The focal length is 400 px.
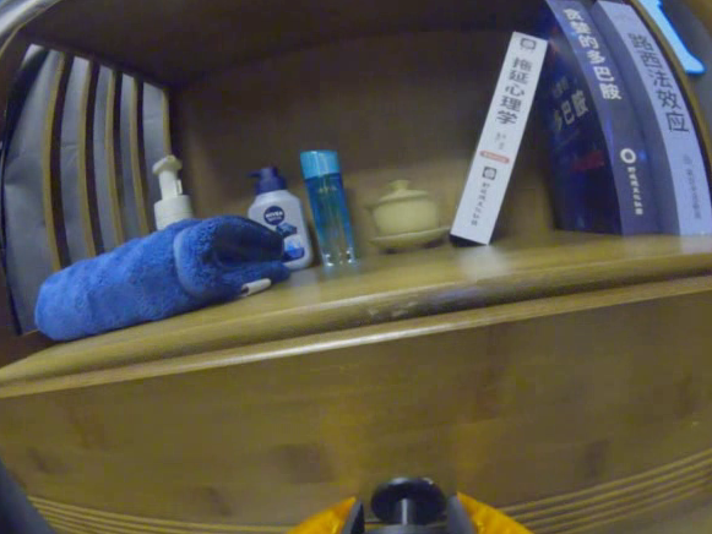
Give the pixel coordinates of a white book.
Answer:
(499, 137)

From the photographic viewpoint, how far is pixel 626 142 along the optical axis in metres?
0.242

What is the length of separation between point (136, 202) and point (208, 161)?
136 mm

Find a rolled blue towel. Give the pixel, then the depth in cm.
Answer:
[153,274], 21.3 cm

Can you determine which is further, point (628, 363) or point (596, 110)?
point (596, 110)

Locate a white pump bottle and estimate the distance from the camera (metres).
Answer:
(172, 195), 0.422 metres

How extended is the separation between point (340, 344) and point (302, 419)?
0.036 metres

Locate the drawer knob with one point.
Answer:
(407,503)

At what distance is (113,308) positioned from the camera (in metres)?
0.219

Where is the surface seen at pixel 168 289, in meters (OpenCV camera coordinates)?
(-0.109, 0.010, 0.216)

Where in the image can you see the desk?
(594,256)

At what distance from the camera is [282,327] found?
0.153m

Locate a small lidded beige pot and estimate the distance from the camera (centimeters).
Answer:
[405, 216], 38.9 centimeters

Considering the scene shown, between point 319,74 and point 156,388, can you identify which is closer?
point 156,388

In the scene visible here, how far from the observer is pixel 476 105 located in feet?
1.546

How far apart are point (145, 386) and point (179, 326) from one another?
0.132 ft

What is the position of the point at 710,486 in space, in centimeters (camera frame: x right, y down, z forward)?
(17.3, 11.2, 10.8)

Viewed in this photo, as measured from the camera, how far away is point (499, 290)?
14.2 cm

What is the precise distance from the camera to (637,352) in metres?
0.122

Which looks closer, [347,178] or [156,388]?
[156,388]

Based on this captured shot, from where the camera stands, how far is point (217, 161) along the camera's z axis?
0.511 m

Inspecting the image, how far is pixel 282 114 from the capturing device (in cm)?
49.7

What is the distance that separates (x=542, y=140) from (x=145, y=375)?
1.490ft
